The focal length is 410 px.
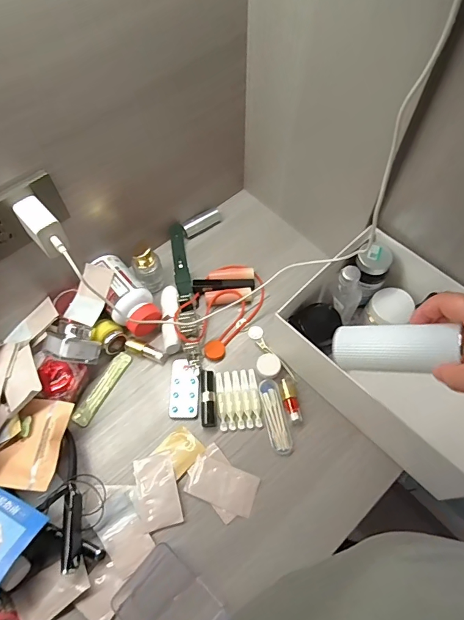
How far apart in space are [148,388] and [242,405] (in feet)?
0.449

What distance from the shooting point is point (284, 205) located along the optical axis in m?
0.698

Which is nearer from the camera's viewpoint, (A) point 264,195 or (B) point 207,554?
(B) point 207,554

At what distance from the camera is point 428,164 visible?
496mm

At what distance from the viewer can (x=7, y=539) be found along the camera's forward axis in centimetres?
44.1

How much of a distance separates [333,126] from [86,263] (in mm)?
392

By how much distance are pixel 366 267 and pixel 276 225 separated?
20.9cm

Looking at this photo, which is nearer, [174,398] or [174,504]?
[174,504]

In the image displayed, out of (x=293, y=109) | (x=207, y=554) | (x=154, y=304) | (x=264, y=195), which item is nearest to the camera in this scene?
(x=207, y=554)

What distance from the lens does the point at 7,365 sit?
53.3 centimetres

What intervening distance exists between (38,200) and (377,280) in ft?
1.493

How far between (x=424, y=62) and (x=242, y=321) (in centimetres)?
38.8

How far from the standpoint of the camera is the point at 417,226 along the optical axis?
21.69 inches

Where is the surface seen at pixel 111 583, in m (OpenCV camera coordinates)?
(-0.140, 0.316, 0.477)

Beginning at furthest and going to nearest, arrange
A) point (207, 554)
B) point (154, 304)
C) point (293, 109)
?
point (154, 304), point (293, 109), point (207, 554)

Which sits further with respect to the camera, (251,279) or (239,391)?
(251,279)

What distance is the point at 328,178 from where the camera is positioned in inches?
23.70

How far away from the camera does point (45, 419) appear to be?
51.8cm

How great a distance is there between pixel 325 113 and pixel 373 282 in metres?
0.238

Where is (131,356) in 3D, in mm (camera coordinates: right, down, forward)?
(-149, 68, 609)

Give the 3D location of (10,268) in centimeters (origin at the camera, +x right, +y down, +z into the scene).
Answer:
(-32.1, -6.0, 59.7)

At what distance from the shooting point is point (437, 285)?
565 millimetres

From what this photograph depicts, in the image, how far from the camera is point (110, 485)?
0.531 meters
